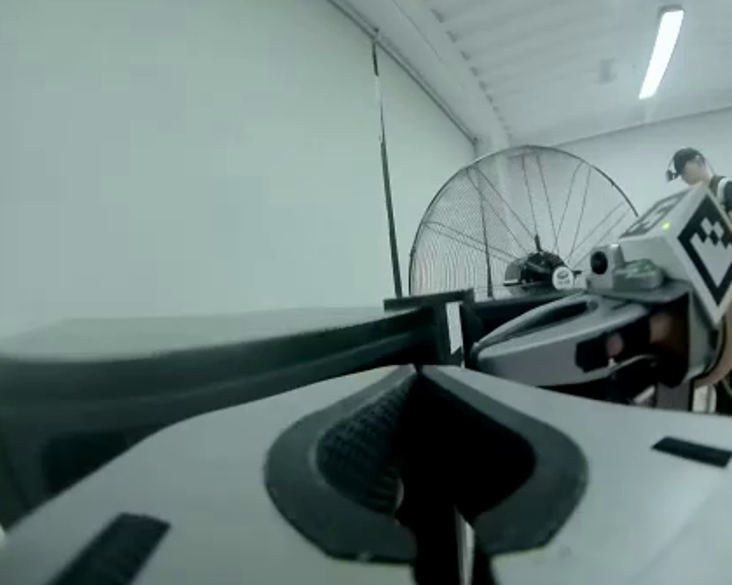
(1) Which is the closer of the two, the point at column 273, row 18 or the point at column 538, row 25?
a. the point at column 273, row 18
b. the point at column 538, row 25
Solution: a.
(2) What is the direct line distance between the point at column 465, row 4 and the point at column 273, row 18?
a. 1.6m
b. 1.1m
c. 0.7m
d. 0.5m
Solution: a.
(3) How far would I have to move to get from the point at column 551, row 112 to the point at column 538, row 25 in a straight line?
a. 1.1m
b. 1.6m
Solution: b.
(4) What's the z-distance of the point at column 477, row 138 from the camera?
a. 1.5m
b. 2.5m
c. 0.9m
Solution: b.
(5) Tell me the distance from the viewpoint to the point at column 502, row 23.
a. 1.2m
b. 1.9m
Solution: a.
